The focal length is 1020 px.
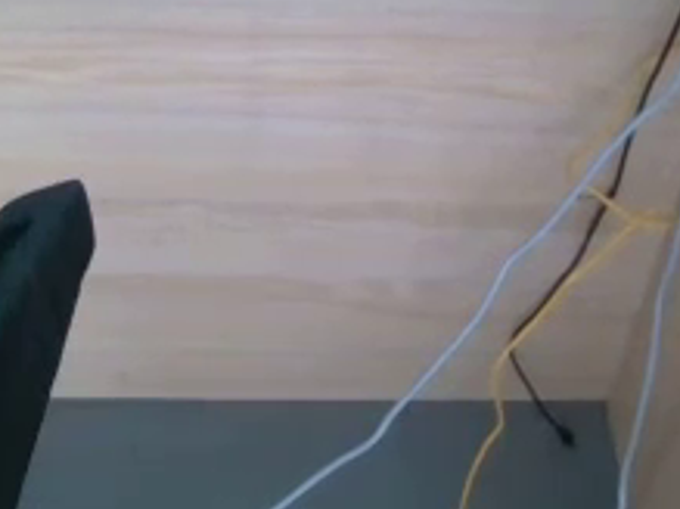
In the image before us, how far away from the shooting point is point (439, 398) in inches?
47.42

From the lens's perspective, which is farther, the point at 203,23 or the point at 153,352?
the point at 153,352

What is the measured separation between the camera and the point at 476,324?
1.11 metres

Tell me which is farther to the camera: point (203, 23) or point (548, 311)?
point (548, 311)

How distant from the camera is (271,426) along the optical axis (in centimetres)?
118.6

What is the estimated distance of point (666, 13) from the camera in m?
0.84

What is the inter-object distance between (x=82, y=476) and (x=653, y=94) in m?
0.71

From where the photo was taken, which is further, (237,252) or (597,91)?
(237,252)

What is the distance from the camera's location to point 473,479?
1.14m

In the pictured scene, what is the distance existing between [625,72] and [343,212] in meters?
0.29

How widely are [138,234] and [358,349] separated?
0.27 metres

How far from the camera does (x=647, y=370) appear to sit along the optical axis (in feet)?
3.48

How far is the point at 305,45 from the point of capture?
877 millimetres

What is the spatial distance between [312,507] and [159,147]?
422 millimetres

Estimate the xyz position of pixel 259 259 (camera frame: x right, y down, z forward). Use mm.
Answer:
(-75, 8, 1052)

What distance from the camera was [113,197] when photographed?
1.01 m

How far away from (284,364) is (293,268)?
0.503 ft

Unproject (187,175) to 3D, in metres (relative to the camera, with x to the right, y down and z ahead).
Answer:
(-0.135, -0.069, 0.979)

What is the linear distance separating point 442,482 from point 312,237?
0.32 meters

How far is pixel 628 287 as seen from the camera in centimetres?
106.6

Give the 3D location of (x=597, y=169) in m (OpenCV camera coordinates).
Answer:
(0.240, -0.076, 0.957)
